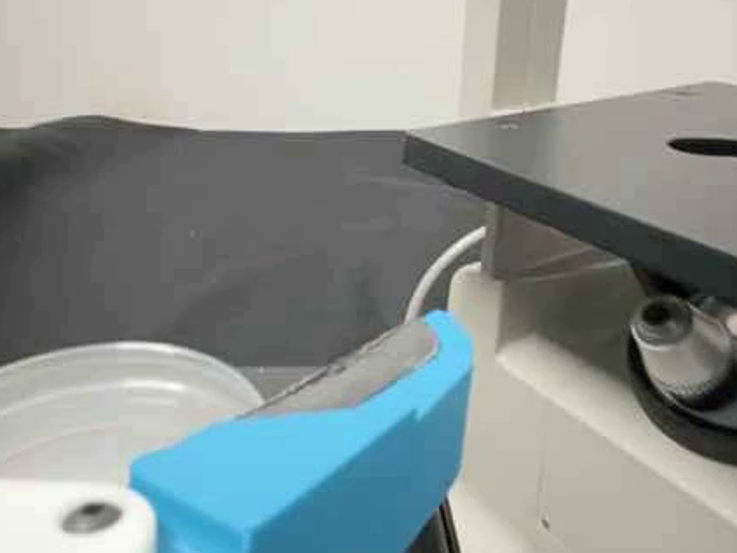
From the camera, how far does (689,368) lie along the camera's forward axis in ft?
0.71

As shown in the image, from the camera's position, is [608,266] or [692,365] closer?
[692,365]

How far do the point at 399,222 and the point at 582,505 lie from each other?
1.370 feet

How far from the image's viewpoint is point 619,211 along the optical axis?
0.621 feet

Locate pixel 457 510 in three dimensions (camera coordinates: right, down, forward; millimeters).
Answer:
(37, 97, 322)

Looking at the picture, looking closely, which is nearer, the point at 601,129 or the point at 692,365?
the point at 692,365

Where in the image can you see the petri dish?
(75,407)

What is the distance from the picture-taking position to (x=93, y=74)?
92.0cm

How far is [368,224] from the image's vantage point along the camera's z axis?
0.66 meters

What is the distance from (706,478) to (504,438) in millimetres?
82

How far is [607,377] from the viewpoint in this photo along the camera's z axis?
271mm

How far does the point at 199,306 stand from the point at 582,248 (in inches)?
11.57

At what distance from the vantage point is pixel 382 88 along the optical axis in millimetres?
926

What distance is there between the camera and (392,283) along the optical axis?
552 millimetres

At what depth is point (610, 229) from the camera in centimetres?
19.2

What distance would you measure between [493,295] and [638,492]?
3.34 inches

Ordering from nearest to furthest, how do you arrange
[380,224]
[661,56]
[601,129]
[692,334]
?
[692,334]
[601,129]
[380,224]
[661,56]

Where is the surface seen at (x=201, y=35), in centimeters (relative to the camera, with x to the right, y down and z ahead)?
(-20.1, -28.9, 90.0)
